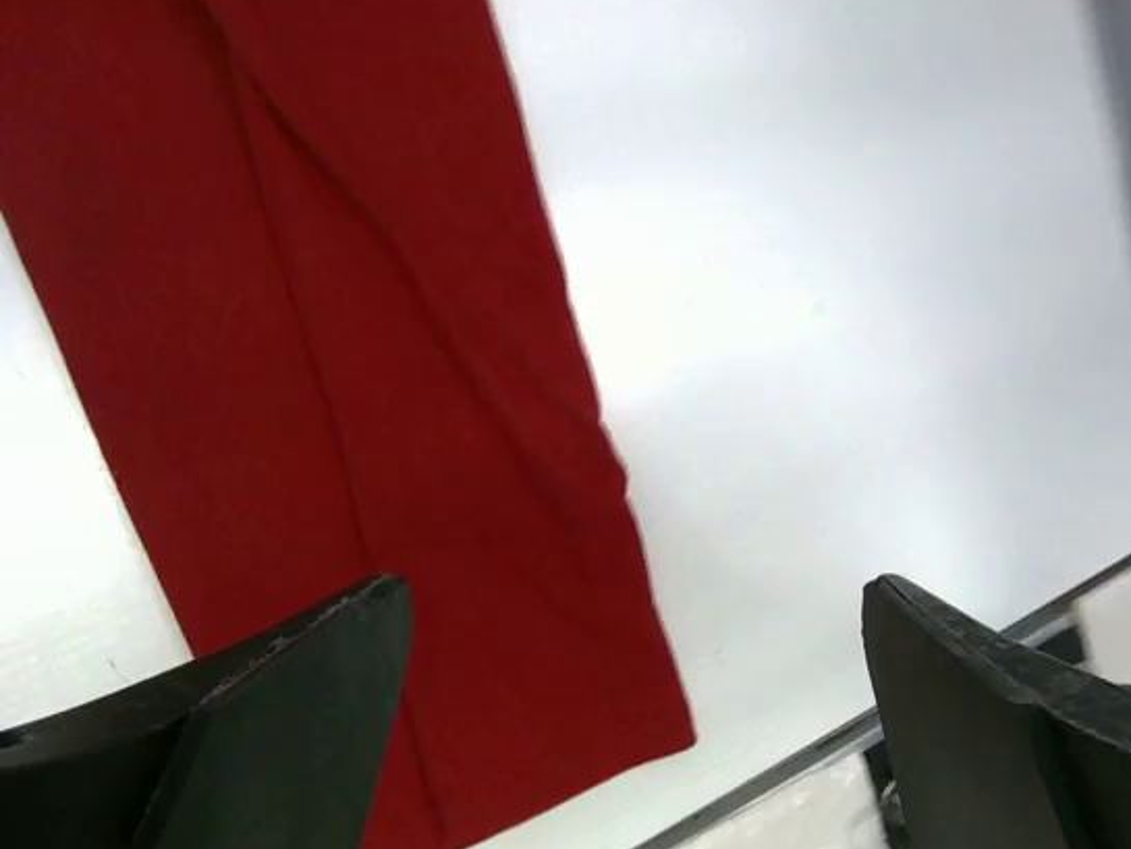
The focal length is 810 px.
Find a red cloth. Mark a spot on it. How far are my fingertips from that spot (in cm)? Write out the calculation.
Where the fingertips would meet: pixel (637, 588), depth: about 14.9 cm
Red cloth: pixel (270, 196), depth: about 33.1 cm
Ahead = object depth - fingertip depth = 33.1 - 14.9 = 18.2 cm
Right of the fingertips: about -15.8 cm
Down from the fingertips: about -14.1 cm
Distance = sqrt(ahead^2 + right^2 + down^2) = sqrt(18.2^2 + (-15.8)^2 + (-14.1)^2) = 27.9 cm
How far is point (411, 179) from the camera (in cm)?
35.3
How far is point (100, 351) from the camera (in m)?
0.31
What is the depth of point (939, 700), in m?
0.11
